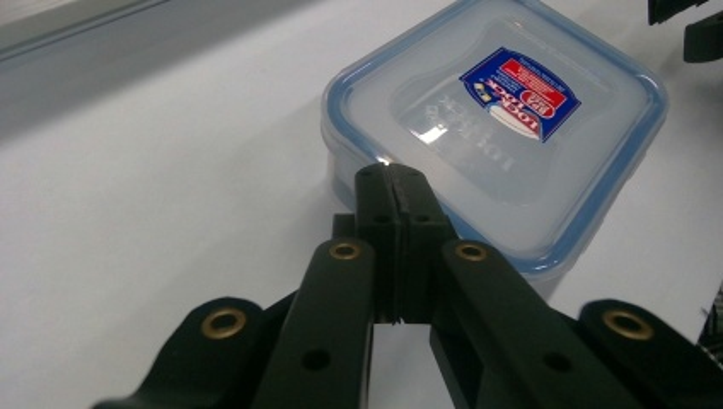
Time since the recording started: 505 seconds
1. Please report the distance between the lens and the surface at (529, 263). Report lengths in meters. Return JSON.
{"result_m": 0.11}
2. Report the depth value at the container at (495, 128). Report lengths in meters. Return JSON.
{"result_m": 0.13}
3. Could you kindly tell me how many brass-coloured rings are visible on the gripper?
Four brass-coloured rings.
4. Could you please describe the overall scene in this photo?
A black gripper with brass-coloured fittings reaches in from the bottom of the view, with its fingers closed together. Beyond it, a clear plastic food container with a blue rim and a printed label sits on a white surface. Parts of other dark objects show at the right edge.
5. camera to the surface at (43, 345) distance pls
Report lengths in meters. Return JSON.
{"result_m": 0.12}
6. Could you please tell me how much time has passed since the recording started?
505 seconds.
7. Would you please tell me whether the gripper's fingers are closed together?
Yes, the gripper's fingers are closed together.
